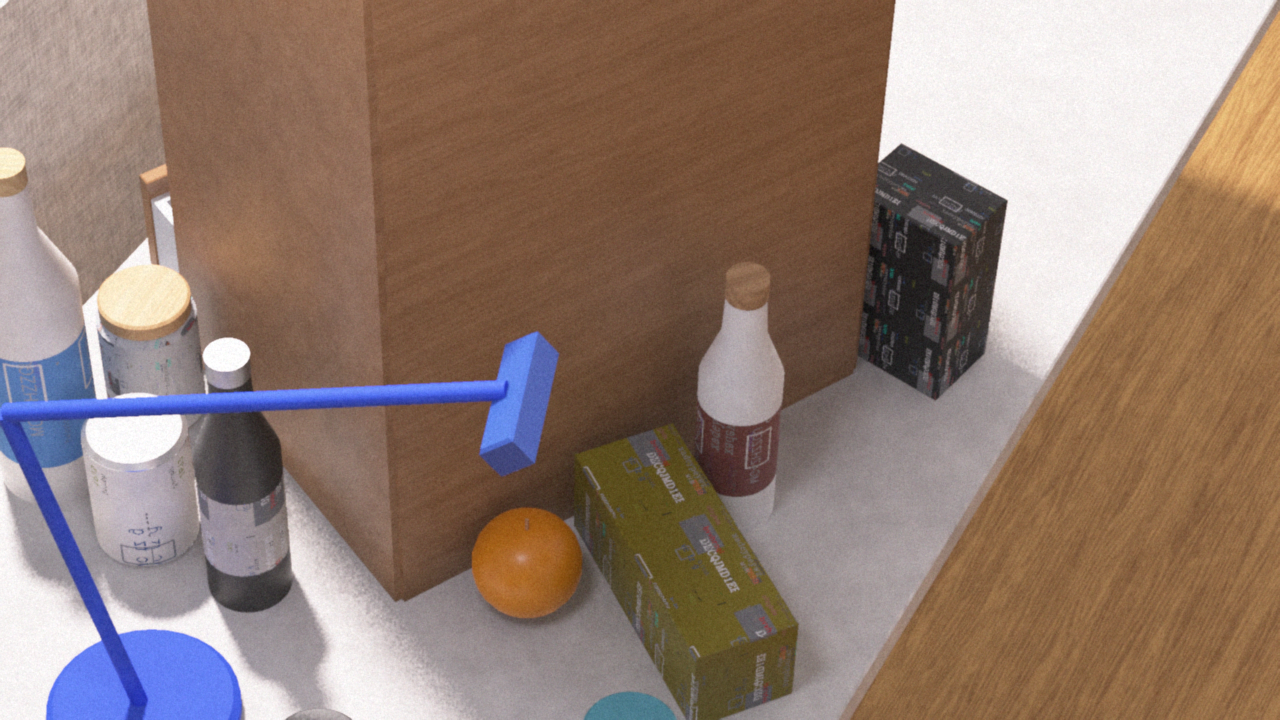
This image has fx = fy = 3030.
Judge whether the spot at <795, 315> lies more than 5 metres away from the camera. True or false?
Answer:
False
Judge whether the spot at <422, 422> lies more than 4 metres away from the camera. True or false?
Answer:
False
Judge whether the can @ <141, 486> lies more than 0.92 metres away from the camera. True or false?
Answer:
True
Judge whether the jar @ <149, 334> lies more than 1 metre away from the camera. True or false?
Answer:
True
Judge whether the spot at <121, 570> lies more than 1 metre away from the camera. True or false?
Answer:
True
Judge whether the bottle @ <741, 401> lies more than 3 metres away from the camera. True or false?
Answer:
False
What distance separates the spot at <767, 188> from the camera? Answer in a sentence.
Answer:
The spot at <767, 188> is at a depth of 2.10 metres.
